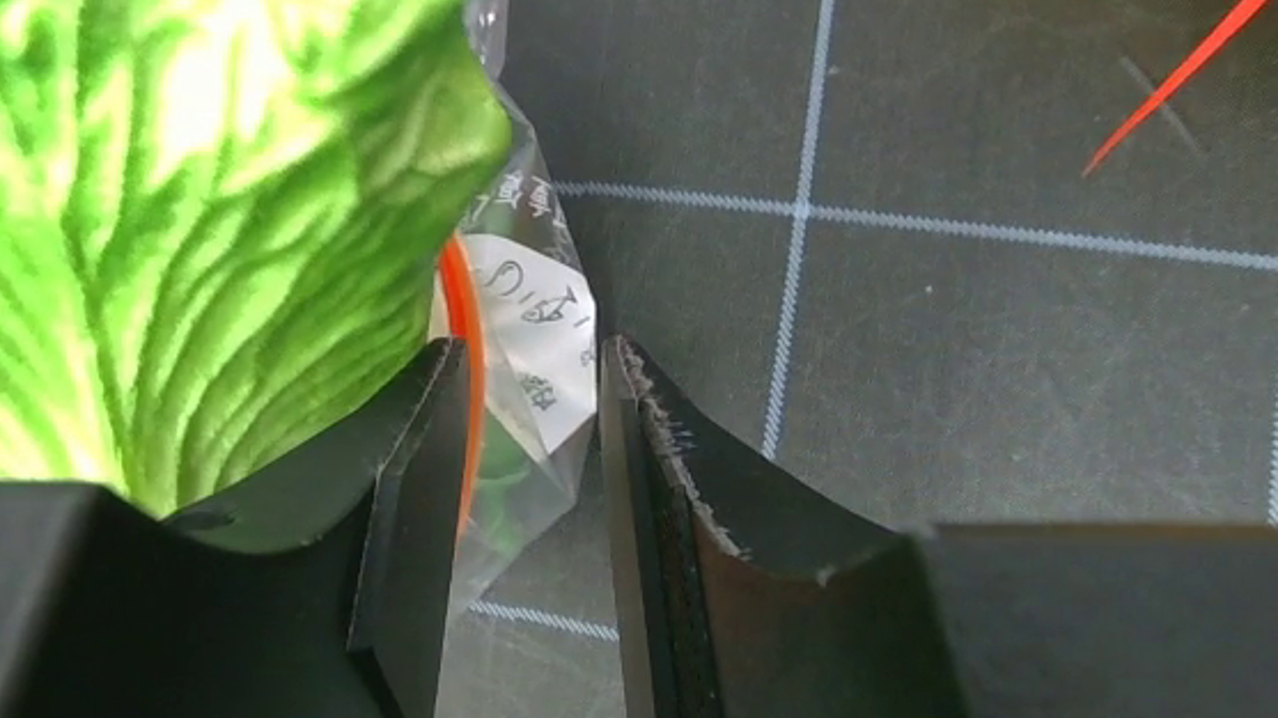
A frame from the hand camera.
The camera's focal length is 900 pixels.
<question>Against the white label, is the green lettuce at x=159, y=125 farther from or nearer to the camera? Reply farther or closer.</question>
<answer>closer</answer>
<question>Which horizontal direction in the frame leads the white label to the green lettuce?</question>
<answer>left</answer>
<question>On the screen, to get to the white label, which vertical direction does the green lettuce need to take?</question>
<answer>down</answer>
